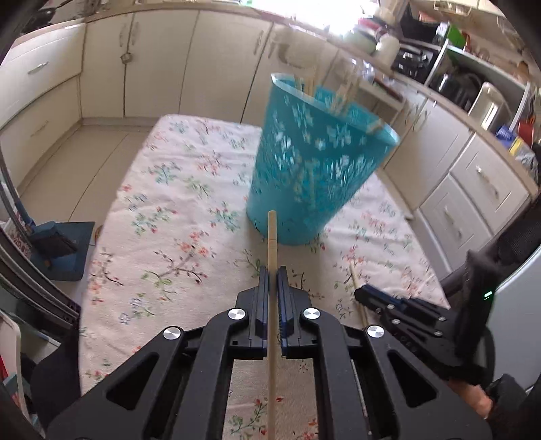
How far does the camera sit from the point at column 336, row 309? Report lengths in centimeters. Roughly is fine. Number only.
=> 20
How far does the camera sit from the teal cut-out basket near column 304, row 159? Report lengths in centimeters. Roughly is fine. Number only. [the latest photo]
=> 16
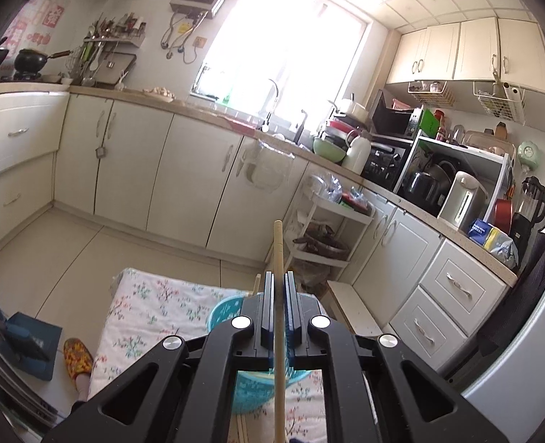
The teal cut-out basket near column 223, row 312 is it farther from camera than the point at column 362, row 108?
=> Nope.
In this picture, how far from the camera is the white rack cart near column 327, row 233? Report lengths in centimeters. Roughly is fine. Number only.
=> 117
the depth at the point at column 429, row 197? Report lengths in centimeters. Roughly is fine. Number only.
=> 101
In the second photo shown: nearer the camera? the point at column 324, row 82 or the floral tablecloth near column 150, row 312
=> floral tablecloth near column 150, row 312
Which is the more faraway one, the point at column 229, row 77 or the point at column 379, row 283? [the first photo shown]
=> point at column 229, row 77
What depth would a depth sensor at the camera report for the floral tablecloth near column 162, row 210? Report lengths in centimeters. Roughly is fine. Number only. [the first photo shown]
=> 22
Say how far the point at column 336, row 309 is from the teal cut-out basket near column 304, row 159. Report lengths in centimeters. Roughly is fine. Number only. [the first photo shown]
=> 16
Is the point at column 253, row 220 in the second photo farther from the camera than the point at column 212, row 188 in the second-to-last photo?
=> Yep.
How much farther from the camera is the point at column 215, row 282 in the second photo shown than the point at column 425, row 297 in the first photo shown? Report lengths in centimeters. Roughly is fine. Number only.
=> 89
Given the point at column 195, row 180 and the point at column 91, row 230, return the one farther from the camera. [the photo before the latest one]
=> point at column 91, row 230
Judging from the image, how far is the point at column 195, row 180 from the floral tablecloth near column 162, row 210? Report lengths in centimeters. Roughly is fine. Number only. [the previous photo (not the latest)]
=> 7
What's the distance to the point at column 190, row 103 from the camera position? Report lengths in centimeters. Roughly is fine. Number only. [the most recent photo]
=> 135
